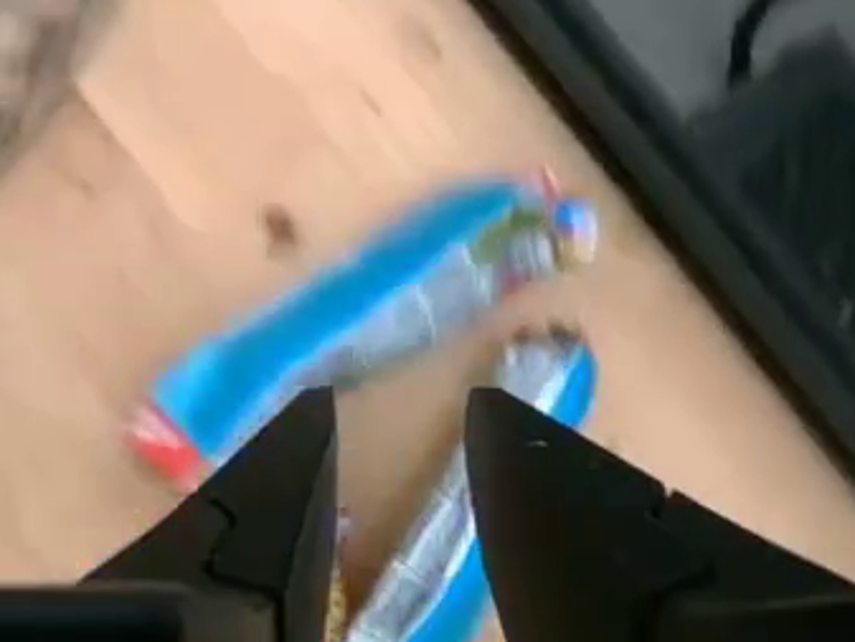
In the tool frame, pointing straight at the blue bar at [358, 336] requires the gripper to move down.
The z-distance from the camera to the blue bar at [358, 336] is 209 mm.
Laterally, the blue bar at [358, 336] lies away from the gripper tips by 2 mm to the left.
